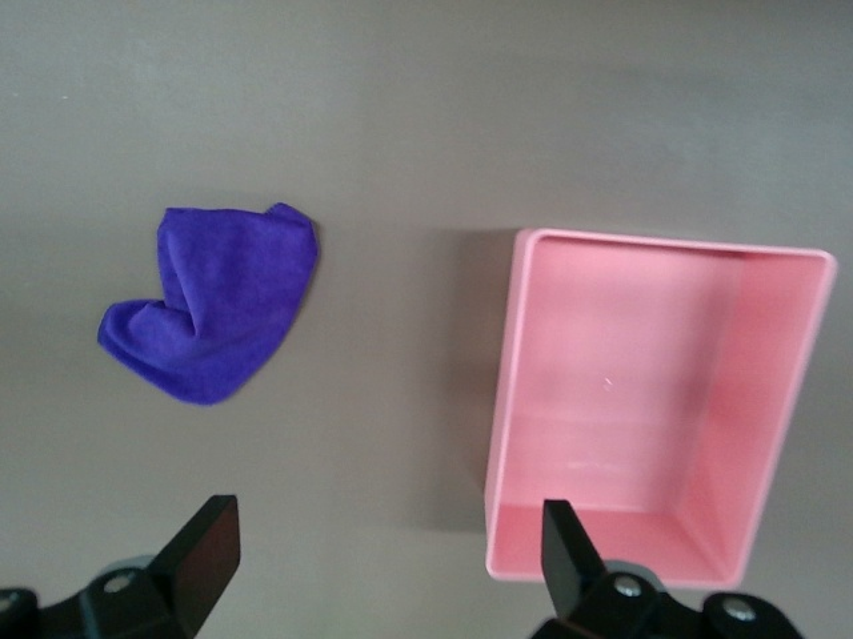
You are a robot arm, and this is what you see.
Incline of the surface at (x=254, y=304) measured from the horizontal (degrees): 23°
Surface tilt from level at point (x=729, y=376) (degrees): 87°
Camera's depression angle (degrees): 74°
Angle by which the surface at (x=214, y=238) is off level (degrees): 23°
